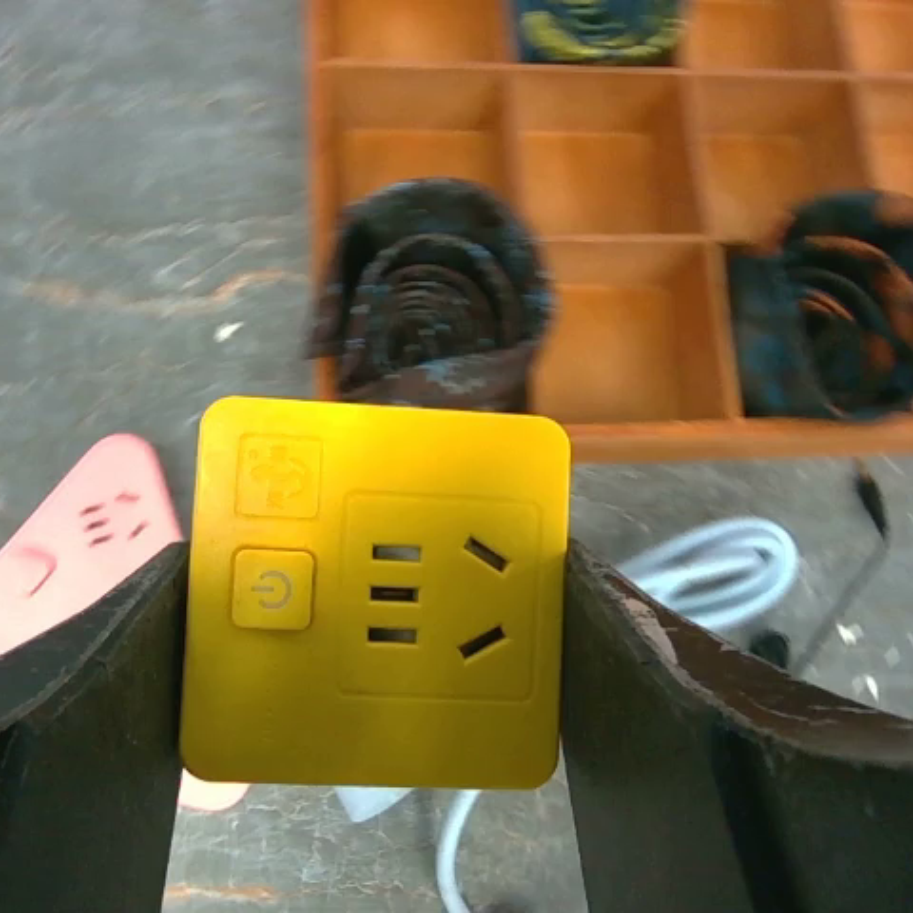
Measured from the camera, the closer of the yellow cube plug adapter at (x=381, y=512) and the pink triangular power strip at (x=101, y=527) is the yellow cube plug adapter.
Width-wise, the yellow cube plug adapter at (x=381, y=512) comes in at 5.6 cm.
